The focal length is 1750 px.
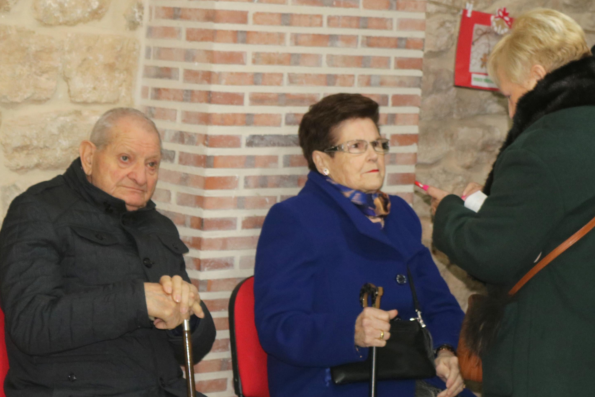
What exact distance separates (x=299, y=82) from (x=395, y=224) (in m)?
0.65

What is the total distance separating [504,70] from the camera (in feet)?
18.0

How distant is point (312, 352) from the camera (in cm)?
531

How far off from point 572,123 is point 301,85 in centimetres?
180

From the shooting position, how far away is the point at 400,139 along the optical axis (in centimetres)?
689

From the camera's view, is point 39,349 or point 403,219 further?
point 403,219

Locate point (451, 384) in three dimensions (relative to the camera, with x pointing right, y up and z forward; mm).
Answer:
(508, -615, 5786)

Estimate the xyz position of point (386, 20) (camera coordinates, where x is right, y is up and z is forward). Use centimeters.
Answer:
(34, 68, 669)

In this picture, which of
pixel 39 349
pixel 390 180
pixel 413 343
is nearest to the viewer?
pixel 39 349

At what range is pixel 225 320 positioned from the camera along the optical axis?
6.28 m

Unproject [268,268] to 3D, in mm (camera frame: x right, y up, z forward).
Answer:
(-93, -221, 5562)

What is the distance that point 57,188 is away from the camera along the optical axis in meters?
5.29

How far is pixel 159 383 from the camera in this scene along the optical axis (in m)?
5.09

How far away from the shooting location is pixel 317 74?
6.43m

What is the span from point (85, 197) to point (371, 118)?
4.02ft

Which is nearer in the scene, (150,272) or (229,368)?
(150,272)

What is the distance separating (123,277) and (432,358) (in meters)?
1.12

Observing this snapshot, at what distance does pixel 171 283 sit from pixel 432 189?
1065mm

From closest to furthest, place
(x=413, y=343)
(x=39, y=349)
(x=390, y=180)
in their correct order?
(x=39, y=349)
(x=413, y=343)
(x=390, y=180)

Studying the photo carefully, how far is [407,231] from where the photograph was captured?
6237mm

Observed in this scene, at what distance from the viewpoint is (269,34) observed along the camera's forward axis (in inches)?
244

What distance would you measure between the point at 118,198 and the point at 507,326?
130 centimetres
